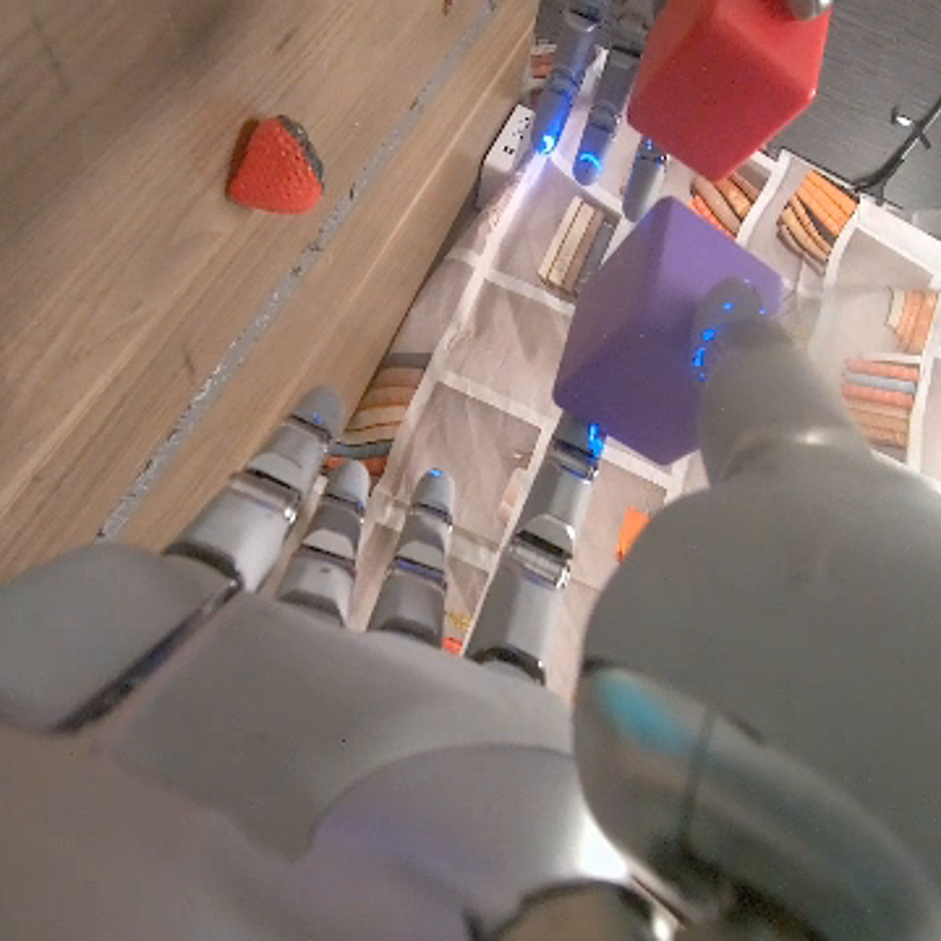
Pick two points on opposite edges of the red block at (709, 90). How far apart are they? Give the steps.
Real size ≈ 5.3 cm
Endpoints: (631, 90), (816, 90)
Apparent size = 816 − 631 = 185 px
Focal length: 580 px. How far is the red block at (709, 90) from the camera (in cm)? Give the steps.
Distance = focal length × real size ÷ apparent size = 580 × 5.3 ÷ 185 = 16.6 cm
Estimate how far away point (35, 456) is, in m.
0.25
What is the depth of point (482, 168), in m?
0.78
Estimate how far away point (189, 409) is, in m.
0.35
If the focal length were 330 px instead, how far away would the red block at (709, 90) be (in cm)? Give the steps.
Distance = focal length × real size ÷ apparent size = 330 × 5.3 ÷ 185 = 9.5 cm
